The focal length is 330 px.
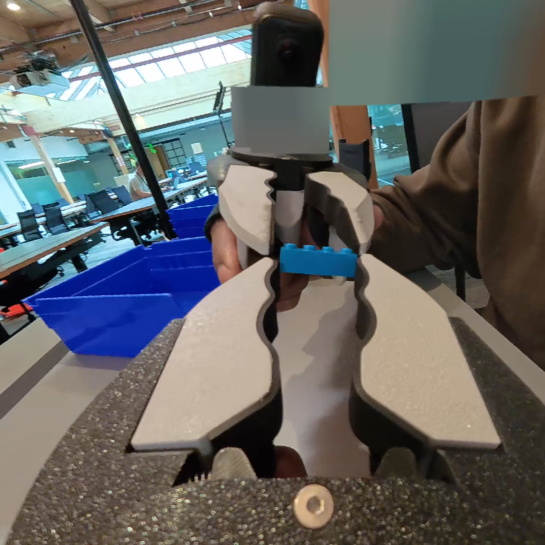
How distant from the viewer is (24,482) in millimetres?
316

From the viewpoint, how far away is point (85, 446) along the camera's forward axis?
66 millimetres

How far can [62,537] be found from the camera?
0.175 ft

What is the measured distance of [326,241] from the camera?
0.675 ft

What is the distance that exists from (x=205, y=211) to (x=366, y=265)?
860 millimetres

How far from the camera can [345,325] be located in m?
0.389

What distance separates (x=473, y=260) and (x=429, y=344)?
0.386 m

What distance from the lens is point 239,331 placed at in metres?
0.090

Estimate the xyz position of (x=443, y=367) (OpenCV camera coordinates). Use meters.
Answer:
(0.041, 0.023, 0.072)

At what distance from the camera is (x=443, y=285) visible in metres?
0.399

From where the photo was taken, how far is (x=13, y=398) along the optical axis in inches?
18.45

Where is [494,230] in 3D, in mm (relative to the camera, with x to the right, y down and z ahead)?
(229, -42, 305)

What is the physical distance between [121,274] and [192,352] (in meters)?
0.585

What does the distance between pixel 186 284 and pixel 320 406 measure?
1.377 ft

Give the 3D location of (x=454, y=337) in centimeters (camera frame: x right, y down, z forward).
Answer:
(4.9, 1.8, 8.0)

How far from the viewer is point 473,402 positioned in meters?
0.063
